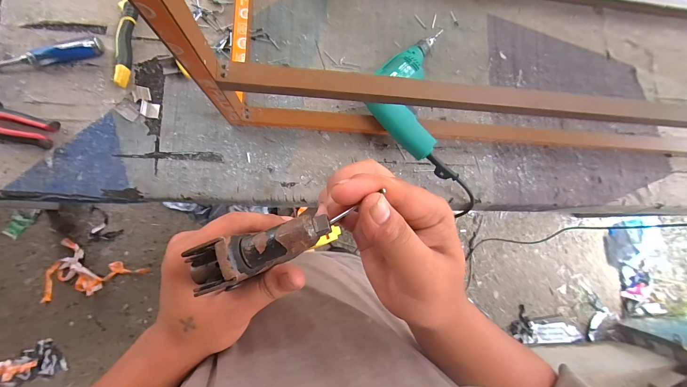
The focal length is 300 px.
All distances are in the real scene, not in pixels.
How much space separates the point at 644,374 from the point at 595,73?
4.289 ft

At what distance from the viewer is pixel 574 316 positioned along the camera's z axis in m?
1.44

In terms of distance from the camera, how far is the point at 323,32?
54.2 cm

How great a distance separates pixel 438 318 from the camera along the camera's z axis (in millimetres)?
187

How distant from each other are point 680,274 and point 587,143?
5.862 feet

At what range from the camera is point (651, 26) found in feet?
1.98

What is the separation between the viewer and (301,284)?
18.7 centimetres

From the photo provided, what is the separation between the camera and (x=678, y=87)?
616 millimetres

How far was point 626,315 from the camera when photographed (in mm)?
1486

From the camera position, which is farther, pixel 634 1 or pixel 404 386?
pixel 634 1

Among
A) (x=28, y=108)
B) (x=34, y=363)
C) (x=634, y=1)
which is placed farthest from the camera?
(x=34, y=363)

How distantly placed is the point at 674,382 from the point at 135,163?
1.90m

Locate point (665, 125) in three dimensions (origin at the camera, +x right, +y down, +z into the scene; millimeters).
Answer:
(667, -141, 618)

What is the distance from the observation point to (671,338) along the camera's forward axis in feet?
4.07

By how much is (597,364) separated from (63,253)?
2221 millimetres

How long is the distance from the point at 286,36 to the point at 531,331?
62.88 inches

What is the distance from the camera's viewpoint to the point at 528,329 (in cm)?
138.9

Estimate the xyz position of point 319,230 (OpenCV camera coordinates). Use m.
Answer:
(-0.013, 0.020, 0.163)

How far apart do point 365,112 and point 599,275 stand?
1.67 metres

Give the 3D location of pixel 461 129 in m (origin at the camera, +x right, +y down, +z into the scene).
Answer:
(0.219, -0.119, 0.553)

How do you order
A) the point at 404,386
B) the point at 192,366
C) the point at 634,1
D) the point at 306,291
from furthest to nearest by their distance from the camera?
the point at 634,1
the point at 306,291
the point at 192,366
the point at 404,386

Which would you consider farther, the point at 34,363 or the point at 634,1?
the point at 34,363

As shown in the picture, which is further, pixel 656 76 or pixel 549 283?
pixel 549 283
